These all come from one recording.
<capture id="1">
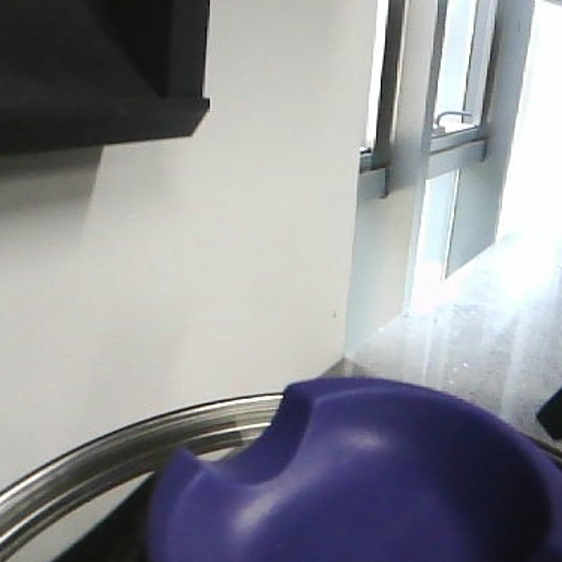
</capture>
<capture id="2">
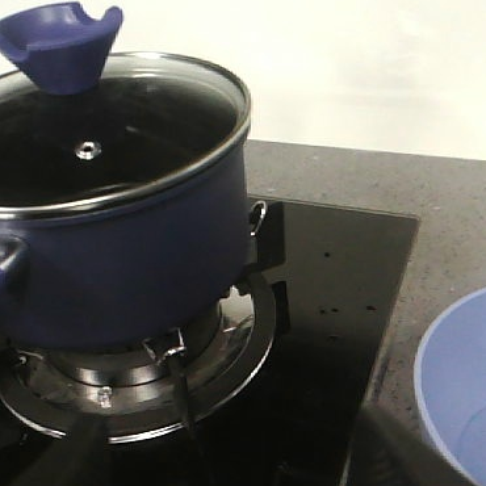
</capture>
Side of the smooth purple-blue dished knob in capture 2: left.
